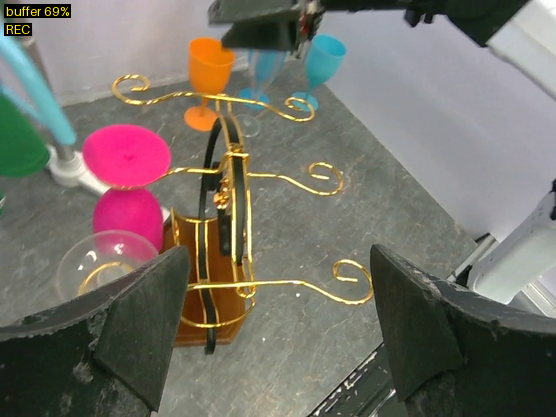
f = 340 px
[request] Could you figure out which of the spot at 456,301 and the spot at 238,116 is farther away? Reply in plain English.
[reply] The spot at 238,116 is further.
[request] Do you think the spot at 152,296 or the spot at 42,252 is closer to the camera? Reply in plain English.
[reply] The spot at 152,296 is the nearer one.
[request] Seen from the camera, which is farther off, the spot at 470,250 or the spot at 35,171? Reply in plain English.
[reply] That's the spot at 470,250.
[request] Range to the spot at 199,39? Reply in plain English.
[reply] Around 62.3 centimeters.
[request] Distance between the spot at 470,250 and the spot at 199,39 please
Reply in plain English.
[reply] Close to 72.8 centimeters.
